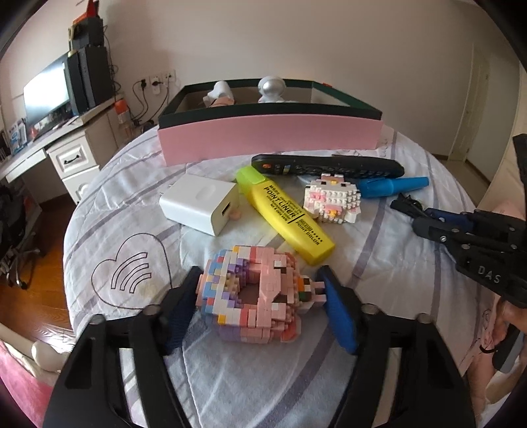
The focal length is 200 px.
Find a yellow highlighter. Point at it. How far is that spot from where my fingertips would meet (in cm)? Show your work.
Where the fingertips would meet: at (257, 269), depth ≈ 13.1 cm
Yellow highlighter: at (284, 214), depth ≈ 13.3 cm
Ahead = object depth − fingertip depth = 13.3 − 13.1 = 0.2 cm
Right of the fingertips ≈ 1.7 cm
Down from the fingertips ≈ -3.6 cm
Distance = √(ahead² + right² + down²) = √(0.2² + 1.7² + (-3.6)²) = 4.0 cm
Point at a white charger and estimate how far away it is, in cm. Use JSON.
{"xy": [198, 202], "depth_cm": 13.2}
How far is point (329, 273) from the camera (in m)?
0.102
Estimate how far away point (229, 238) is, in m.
0.134
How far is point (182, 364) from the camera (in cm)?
7.5
